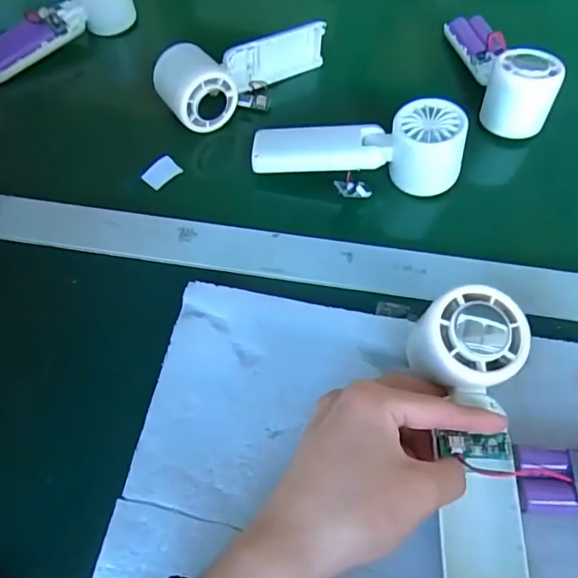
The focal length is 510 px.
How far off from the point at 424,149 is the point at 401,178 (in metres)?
0.036

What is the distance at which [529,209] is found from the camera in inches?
36.01

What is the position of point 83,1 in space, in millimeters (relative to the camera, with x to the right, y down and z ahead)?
(-202, -283, 504)

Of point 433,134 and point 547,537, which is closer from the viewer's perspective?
point 547,537

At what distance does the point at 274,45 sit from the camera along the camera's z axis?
1.555ft

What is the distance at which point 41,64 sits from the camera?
512 millimetres

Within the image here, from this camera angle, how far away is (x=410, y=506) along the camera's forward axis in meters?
0.227

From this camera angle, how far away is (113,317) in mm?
501

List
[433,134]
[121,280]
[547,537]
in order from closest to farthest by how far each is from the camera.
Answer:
[547,537] → [433,134] → [121,280]

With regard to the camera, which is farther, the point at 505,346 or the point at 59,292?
the point at 59,292

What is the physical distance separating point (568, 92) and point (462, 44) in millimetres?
397

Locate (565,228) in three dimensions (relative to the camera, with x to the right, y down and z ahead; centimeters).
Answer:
(47.9, -10.5, 88.8)

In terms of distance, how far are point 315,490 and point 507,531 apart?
11.8cm

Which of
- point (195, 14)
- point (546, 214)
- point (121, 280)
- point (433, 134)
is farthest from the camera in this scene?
point (546, 214)

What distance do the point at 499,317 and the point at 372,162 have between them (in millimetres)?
179

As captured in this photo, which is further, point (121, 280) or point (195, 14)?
point (195, 14)

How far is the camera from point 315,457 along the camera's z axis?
23.5 centimetres

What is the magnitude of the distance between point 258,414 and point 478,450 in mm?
126

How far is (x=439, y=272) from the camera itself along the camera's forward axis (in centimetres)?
37.6

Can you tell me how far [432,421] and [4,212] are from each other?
347 millimetres

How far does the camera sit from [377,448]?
0.235m

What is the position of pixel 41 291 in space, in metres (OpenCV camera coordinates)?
(-0.210, 0.003, 0.435)

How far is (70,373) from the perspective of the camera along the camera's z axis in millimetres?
461
